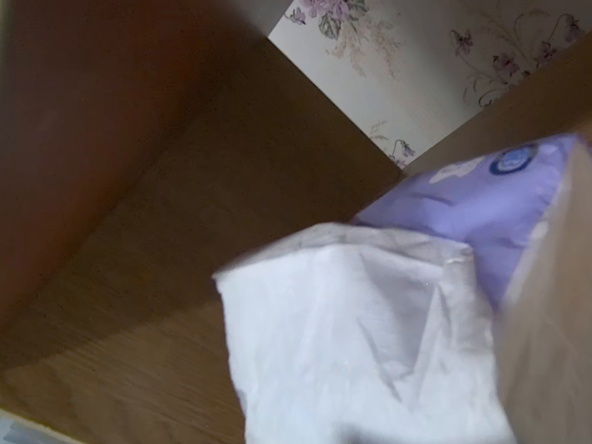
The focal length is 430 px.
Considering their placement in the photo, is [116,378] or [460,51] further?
[460,51]

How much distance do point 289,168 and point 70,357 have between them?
5.98 inches

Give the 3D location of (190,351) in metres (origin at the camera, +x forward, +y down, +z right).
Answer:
(0.221, 0.058, -0.048)

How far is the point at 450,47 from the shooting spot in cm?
39.0

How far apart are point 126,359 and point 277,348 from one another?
0.354ft

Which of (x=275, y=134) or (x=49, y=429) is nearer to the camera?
(x=49, y=429)

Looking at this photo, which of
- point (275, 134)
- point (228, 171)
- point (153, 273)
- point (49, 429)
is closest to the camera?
point (49, 429)

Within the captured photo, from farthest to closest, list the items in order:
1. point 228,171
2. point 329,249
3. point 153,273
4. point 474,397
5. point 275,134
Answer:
point 275,134
point 228,171
point 153,273
point 329,249
point 474,397

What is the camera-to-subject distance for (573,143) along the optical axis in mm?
111

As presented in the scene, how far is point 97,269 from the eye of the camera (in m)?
0.215

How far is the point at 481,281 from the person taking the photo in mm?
98

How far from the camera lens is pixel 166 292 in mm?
226

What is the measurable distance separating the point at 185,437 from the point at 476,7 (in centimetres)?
36.7

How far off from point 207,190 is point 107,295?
71 millimetres

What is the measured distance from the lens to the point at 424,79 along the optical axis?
1.389 ft

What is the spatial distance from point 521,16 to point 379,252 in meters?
0.338

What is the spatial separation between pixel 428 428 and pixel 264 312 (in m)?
0.061

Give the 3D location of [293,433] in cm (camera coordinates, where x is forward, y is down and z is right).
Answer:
(11.6, 5.3, 0.0)

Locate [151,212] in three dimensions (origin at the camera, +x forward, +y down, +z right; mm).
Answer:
(236, -3, -67)

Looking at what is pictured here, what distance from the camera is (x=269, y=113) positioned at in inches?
11.91

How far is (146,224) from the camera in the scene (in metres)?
0.232

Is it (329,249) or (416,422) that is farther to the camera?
(329,249)

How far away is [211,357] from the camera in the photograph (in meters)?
0.224
